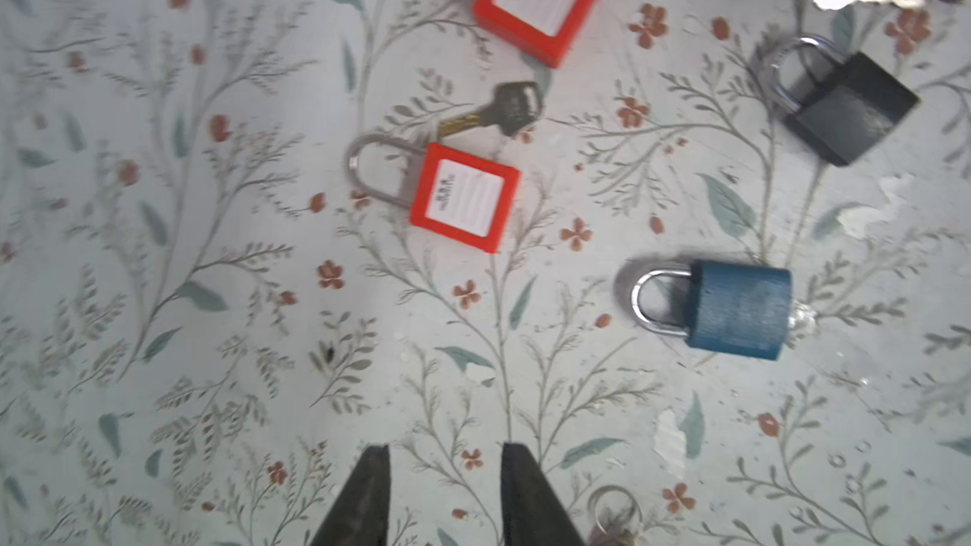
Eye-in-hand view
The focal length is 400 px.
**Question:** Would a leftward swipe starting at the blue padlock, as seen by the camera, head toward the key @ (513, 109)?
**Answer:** Yes

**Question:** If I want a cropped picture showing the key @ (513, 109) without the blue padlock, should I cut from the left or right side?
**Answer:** Right

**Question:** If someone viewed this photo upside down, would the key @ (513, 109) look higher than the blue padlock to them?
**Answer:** No

